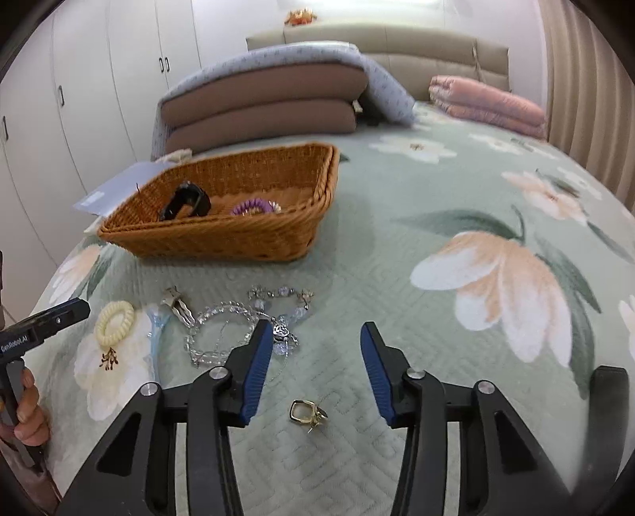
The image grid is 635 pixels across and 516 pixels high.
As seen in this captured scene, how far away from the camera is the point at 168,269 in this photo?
0.769 feet

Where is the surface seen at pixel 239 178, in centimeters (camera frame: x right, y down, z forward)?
(-10.9, -12.1, 31.8)

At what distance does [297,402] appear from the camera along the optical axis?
0.423ft

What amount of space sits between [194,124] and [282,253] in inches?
25.95

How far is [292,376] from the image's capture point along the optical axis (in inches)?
5.64

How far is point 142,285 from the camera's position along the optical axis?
221 mm

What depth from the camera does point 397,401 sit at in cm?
6.7

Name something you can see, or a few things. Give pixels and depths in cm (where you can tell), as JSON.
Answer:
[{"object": "cream coil hair tie", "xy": [115, 319]}, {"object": "pink blanket", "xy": [488, 101], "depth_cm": 73.5}, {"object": "gold ring", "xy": [305, 413]}, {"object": "silver hair clip", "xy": [178, 303], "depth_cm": 19.0}, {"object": "purple coil hair tie", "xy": [251, 206]}, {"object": "wicker basket", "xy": [254, 237], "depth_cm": 18.6}]

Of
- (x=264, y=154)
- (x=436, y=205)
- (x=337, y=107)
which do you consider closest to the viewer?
(x=436, y=205)

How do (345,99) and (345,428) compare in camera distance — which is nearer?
(345,428)

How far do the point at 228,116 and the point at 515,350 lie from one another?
0.76 meters

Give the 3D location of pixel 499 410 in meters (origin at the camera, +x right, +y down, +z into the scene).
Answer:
(0.058, 0.046, 0.050)

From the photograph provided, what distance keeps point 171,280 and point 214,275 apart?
0.05m

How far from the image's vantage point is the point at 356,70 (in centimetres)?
48.3

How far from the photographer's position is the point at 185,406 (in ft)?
0.20

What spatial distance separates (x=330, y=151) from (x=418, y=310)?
19.3cm

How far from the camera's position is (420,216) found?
0.839 ft

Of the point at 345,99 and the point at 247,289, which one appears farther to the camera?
the point at 345,99
